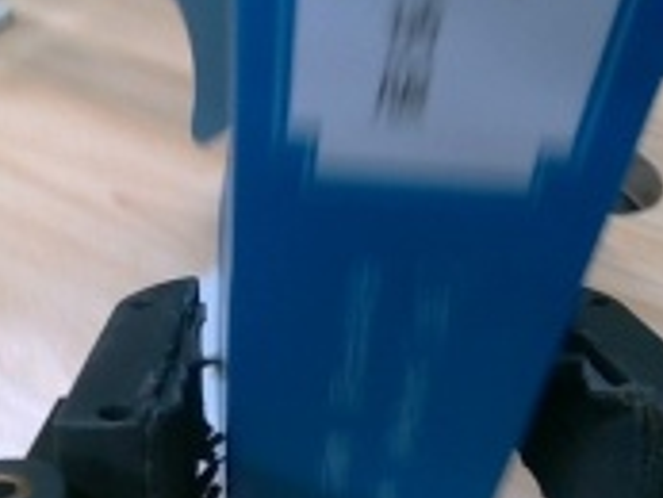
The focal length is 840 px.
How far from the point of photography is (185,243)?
0.781 feet

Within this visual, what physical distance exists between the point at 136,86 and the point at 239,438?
0.817ft

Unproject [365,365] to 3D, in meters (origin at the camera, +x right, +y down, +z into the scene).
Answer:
(0.003, 0.011, 0.080)

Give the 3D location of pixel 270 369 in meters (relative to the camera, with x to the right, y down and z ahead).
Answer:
(-0.006, 0.012, 0.081)

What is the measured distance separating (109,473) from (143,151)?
8.39 inches

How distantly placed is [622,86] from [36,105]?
0.838 feet

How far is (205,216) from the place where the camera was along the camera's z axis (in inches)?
9.76

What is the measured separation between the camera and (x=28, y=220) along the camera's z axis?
239 mm

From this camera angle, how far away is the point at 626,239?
0.260 metres

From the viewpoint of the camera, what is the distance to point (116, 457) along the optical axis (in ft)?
0.223

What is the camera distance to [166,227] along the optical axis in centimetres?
24.2

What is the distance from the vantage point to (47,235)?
0.770 feet

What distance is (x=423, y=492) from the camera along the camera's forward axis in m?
0.091

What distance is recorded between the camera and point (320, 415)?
84 millimetres

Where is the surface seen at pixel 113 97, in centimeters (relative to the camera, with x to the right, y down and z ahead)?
(-7.8, -5.3, 29.3)
